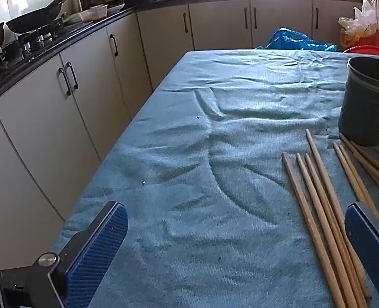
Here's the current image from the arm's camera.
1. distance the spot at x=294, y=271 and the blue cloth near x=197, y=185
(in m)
0.144 m.
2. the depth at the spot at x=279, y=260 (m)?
0.207 m.
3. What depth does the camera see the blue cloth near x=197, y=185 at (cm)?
29.6 cm.
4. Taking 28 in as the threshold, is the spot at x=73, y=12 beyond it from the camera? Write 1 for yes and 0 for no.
1
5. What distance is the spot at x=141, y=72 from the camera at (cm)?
167.7 cm.
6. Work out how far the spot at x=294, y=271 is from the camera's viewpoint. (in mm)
195 mm.
